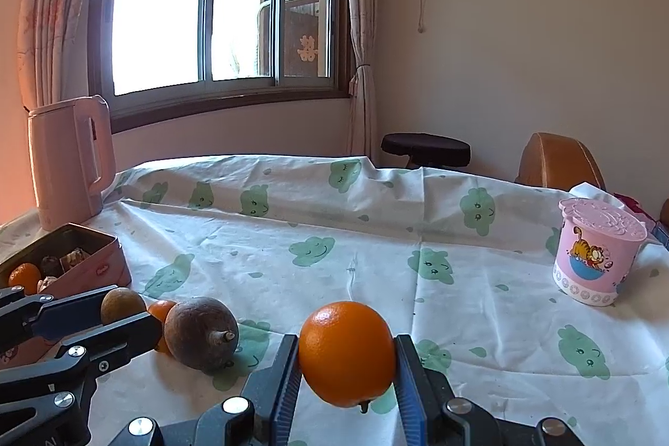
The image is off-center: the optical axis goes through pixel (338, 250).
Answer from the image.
(1) What translation vector, in m, points from the camera to the pink cup? Axes: x right, y down, z forward.
Solution: 0.232, -0.020, 0.222
